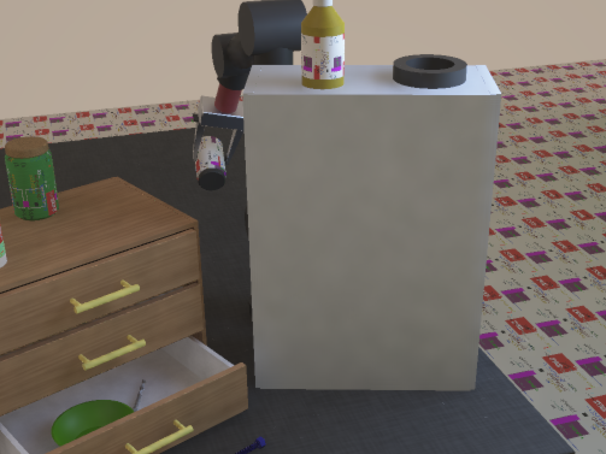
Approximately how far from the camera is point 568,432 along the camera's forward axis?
2.713m

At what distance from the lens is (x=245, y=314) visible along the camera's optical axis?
1.779 meters

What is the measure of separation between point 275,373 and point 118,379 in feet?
0.915

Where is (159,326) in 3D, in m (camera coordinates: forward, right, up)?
(1.456, -0.236, -0.165)

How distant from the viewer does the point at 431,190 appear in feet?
4.517

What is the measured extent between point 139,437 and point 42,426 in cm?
20.4

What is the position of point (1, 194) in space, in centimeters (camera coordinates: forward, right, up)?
(236.3, -79.9, 8.6)

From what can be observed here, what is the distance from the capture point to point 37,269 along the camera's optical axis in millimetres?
1305

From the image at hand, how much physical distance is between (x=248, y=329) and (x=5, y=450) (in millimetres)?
540

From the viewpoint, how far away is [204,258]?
2009 millimetres

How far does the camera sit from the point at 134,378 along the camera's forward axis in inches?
61.52

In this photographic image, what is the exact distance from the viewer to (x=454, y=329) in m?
1.482

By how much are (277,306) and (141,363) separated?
1.004 ft

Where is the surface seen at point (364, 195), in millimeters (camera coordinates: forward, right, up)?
(1385, 96, 49)

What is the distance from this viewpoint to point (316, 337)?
1.499m

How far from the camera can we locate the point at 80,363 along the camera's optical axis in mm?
1374
